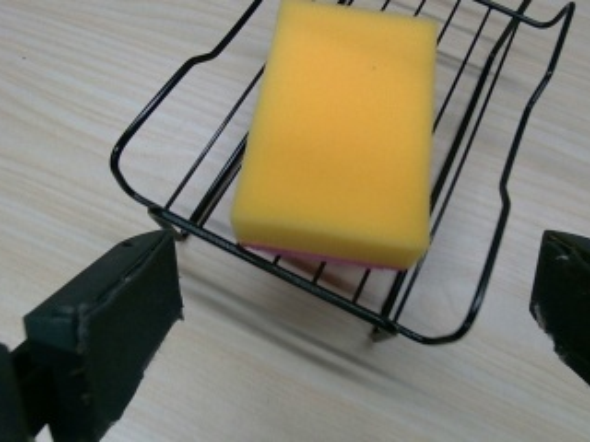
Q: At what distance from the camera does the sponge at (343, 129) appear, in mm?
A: About 149 mm.
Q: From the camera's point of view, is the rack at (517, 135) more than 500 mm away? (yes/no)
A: No.
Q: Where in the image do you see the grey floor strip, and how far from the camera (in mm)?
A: Not in the image.
